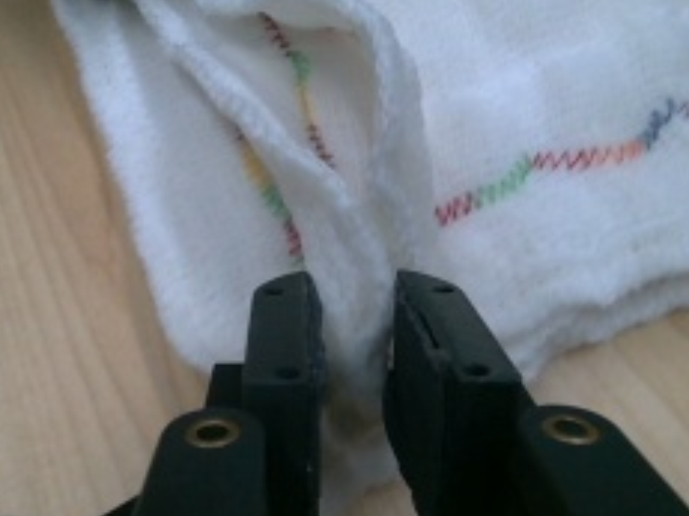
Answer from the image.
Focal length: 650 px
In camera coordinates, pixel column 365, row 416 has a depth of 9.7 cm.
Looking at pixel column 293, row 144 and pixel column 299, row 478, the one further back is pixel column 293, row 144.
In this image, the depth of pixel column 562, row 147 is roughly 13.2 cm.
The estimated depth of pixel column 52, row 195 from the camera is 14.1 cm.
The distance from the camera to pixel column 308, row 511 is 7.1 cm.
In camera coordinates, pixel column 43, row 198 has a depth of 14.0 cm.
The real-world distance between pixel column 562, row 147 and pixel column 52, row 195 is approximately 10.9 cm.
